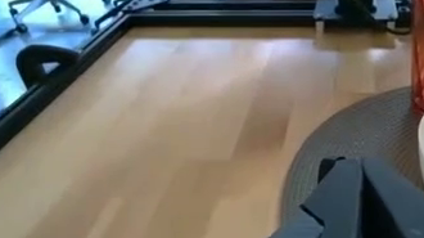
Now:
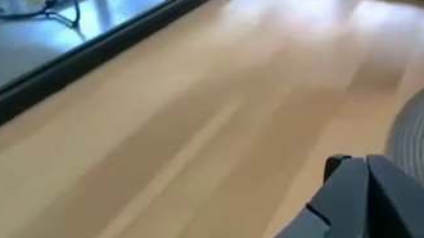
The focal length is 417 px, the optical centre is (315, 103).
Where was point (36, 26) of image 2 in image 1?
out of view
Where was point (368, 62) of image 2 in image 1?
[254, 114]
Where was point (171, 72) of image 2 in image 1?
[39, 181]
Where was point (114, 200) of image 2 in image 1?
out of view
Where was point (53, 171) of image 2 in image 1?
out of view
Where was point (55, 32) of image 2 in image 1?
out of view
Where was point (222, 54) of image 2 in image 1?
[97, 143]
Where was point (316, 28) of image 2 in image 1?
[197, 86]
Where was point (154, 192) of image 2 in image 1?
out of view
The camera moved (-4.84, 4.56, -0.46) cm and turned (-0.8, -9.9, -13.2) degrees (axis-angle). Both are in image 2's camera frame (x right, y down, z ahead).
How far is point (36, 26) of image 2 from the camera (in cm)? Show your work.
Same point in image 1: out of view, so can't triangulate
Depth by eye: about 247.0 cm
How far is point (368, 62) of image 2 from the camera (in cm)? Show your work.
Same point in image 1: (254, 114)
Lens distortion: small
With the camera's turn undone = (254, 114) rotated by (0.8, 9.9, 13.2) degrees = (326, 102)
Disparity in x = 326 - 368 = -42 px
Pixels from centre = 326 - 315 = 11 px
Depth = (focal length * move right - pixels from centre * move ahead) / disparity = (417 * (-4.84) - 11 * (-0.46)) / (-42) = (-2018.28 - (-5.06)) / (-42) = -2013.22 / (-42) = 47.9 cm
